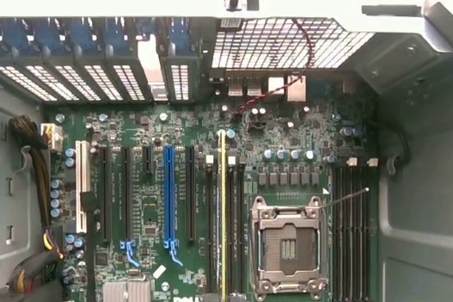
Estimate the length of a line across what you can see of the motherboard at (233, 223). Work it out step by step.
True size ~ 30.9 cm
Opposite edges: (64, 235), (376, 214)
Apparent size = sqrt((376 - 64)**2 + (235 - 214)**2) = 313 px
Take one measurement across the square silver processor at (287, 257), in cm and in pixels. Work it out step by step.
True size ~ 8.4 cm
Opposite edges: (286, 206), (289, 292)
Apparent size = sqrt((289 - 286)**2 + (292 - 206)**2) = 86 px
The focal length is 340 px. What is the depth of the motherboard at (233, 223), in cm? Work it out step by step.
Distance = focal length * true size / apparent size = 340 * 30.9 / 313 = 33.6 cm
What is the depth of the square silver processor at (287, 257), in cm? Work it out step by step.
Distance = focal length * true size / apparent size = 340 * 8.4 / 86 = 33.2 cm
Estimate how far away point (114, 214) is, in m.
0.33
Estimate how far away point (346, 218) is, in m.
0.33
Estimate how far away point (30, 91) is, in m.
0.29
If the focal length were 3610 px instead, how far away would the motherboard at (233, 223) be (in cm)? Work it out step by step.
Distance = focal length * true size / apparent size = 3610 * 30.9 / 313 = 356.4 cm
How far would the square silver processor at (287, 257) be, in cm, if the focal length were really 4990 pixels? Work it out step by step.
Distance = focal length * true size / apparent size = 4990 * 8.4 / 86 = 487.4 cm
